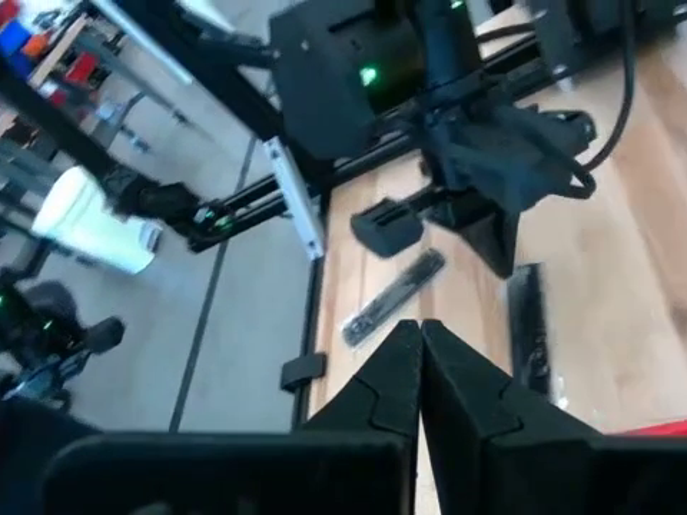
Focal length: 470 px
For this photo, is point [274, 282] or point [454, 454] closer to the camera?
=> point [454, 454]
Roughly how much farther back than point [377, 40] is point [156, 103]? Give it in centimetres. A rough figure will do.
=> 378
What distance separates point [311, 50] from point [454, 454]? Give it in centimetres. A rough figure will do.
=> 20
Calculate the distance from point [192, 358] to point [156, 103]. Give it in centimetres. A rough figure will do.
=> 273
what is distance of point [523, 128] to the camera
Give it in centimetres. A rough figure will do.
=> 26
